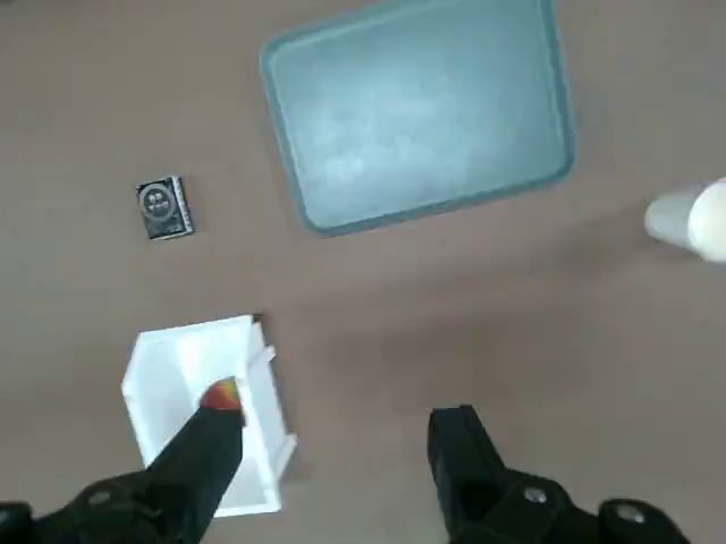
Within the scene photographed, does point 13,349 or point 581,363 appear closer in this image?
point 581,363

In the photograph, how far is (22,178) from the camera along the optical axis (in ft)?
1.965

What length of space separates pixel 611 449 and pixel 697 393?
0.428 ft

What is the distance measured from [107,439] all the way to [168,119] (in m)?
0.480

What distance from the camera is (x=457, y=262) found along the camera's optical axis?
568 mm

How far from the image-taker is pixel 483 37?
51.8 cm

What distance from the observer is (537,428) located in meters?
0.598

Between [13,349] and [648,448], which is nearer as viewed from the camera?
[648,448]

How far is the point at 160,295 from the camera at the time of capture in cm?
61.1

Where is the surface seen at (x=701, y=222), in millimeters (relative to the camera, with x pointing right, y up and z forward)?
(338, 55, 438)

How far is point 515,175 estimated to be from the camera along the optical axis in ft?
1.781

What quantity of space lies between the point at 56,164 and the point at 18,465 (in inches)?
18.61

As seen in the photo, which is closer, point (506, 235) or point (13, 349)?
point (506, 235)

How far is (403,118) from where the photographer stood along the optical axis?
1.779 feet

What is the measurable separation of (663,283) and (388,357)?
1.191 feet

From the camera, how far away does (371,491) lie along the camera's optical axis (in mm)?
636

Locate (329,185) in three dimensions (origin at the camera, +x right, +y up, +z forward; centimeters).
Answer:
(-4.7, 11.8, 56.4)

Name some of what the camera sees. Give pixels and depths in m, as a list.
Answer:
- gray tray (420, 102): 0.537 m
